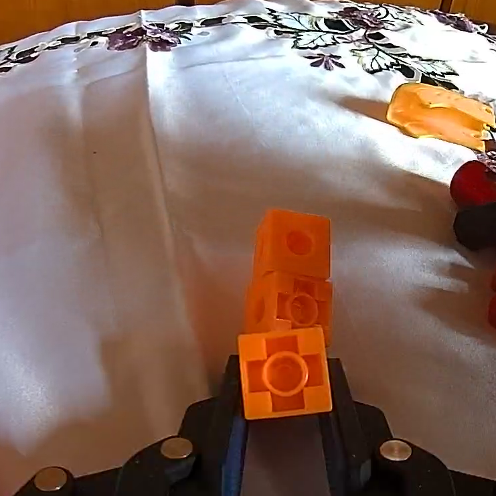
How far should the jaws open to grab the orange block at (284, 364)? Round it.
2 cm
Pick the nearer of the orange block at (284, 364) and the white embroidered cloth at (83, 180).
the orange block
